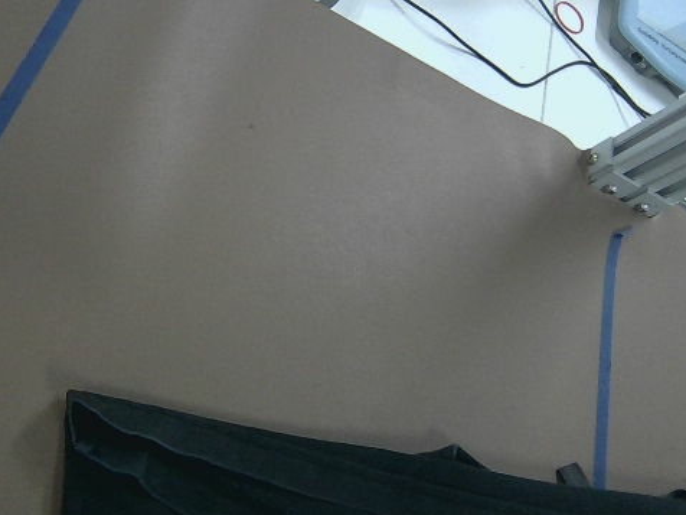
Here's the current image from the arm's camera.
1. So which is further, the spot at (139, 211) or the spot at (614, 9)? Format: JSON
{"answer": "spot at (614, 9)"}
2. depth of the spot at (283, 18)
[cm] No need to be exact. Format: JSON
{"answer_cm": 43}
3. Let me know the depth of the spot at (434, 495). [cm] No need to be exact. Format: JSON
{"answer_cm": 36}
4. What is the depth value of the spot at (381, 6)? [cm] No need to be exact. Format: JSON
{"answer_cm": 64}
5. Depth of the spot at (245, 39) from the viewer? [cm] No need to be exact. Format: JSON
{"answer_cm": 41}
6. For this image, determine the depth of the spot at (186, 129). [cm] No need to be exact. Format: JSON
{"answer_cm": 37}
